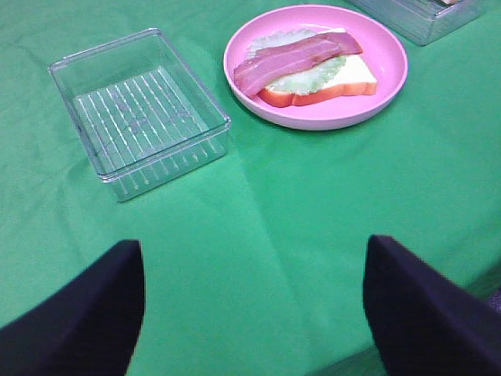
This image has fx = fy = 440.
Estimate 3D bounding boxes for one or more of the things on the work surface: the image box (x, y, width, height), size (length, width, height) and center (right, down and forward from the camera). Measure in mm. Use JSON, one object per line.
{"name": "clear plastic basket", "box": [49, 28, 181, 173], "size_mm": [190, 135, 50], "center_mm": [-119, -86, 473]}

